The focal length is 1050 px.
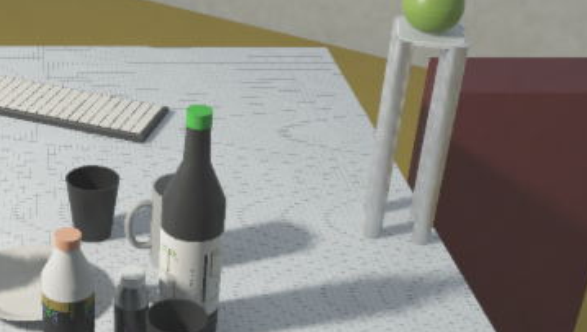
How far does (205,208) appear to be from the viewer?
46.89 inches

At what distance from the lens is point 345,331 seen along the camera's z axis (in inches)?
52.57

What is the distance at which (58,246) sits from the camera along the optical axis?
1.135 m

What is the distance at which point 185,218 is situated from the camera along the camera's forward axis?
1.190m

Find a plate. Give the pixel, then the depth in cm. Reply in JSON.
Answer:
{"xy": [8, 282], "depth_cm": 134.3}

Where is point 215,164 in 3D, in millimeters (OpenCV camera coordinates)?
(-127, -3, 1696)

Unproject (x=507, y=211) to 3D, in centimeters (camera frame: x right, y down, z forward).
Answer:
(47.3, 10.3, 237.9)

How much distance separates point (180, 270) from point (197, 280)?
0.077 feet

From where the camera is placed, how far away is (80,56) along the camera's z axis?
6.674 ft

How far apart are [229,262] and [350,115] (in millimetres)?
548

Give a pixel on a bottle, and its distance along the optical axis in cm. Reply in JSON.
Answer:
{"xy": [131, 309], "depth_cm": 122.5}

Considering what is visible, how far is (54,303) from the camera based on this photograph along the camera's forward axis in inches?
45.34

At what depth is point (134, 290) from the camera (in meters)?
1.220

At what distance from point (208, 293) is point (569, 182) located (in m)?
1.332

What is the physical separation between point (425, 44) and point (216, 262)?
0.411 m

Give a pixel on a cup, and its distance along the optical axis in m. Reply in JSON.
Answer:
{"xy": [92, 205], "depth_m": 1.415}

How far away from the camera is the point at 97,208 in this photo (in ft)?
4.658
